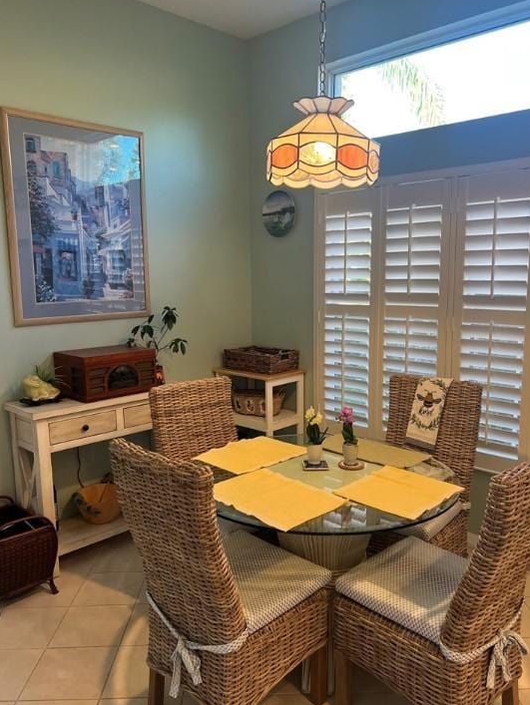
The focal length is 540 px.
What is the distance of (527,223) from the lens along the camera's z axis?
8.48 ft

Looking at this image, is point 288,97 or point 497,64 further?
point 288,97

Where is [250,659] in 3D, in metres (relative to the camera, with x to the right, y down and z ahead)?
(-0.04, 0.91, 1.59)

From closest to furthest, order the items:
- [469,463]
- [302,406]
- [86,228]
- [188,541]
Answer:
[188,541]
[469,463]
[86,228]
[302,406]

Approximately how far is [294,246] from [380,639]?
252 centimetres

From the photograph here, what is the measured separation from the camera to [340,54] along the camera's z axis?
10.7ft

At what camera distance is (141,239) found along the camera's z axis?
3.30 meters

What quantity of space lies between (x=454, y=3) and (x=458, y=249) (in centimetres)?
125

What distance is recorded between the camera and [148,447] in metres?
3.54

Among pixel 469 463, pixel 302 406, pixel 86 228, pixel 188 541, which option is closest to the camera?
pixel 188 541

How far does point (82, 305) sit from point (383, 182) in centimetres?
184

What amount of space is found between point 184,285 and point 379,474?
1.98 m

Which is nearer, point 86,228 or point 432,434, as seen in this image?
point 432,434

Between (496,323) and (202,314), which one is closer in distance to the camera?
(496,323)

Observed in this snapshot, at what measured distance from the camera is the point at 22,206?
277cm

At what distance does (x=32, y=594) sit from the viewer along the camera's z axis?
2.63 m

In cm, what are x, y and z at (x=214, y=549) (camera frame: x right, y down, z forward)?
(-13, 52, 142)

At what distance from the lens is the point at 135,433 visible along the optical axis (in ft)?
10.3

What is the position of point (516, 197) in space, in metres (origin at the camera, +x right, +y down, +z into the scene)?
(1.21, -0.75, 2.61)

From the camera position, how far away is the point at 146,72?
324 cm

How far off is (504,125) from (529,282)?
781 millimetres

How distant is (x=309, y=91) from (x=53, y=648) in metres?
3.33

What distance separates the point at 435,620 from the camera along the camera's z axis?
1594 mm
